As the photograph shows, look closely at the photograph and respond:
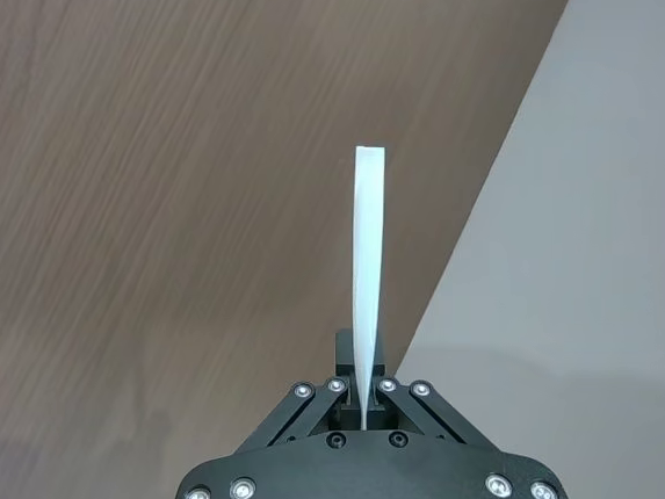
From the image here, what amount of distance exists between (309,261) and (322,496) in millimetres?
335

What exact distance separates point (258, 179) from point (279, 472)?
25.8 centimetres

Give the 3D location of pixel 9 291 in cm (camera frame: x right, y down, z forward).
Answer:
(-17.4, 2.3, 24.7)

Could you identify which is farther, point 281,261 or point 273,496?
point 281,261

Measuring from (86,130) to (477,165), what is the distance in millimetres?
559

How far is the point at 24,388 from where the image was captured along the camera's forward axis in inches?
10.86

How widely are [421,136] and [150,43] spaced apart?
335 mm

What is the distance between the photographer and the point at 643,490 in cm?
55.5

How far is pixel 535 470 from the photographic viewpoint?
12.4cm

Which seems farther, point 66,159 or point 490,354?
point 490,354

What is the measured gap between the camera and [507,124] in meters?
0.705

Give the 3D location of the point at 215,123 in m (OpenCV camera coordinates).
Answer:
(-0.078, -0.084, 0.303)

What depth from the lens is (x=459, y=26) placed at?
0.490 m

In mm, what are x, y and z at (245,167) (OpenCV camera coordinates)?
(-64, -61, 339)

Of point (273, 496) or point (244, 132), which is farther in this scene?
point (244, 132)

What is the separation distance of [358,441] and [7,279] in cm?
21.5

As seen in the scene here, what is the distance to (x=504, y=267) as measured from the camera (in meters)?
0.687

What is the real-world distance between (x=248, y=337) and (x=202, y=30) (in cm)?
26.1

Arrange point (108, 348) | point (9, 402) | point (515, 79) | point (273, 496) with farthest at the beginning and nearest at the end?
point (515, 79)
point (108, 348)
point (9, 402)
point (273, 496)

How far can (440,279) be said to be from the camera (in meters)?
0.740

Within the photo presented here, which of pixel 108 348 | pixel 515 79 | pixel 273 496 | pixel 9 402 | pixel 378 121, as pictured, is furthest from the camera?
pixel 515 79

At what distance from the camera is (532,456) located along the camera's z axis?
630 mm

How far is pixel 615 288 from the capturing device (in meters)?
0.602
